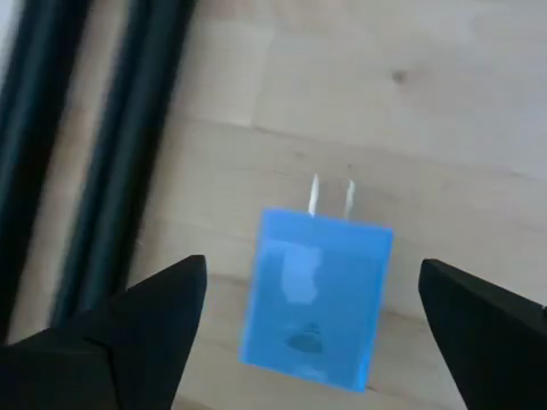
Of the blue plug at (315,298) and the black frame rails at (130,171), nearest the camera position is the blue plug.
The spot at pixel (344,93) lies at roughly 157 mm from the camera.
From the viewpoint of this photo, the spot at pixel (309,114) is 159 mm away.
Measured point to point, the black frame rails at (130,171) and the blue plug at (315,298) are 95 mm apart.
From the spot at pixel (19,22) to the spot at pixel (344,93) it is 158 mm.
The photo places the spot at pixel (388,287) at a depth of 147 mm.
